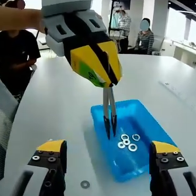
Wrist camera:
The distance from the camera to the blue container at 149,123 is 23.4 centimetres.
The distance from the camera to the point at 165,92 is 40.7 centimetres.
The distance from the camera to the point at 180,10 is 308.4 centimetres.
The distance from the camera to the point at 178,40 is 375.9 centimetres.
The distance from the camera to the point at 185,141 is 22.0 centimetres.
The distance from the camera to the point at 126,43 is 241.0 centimetres.
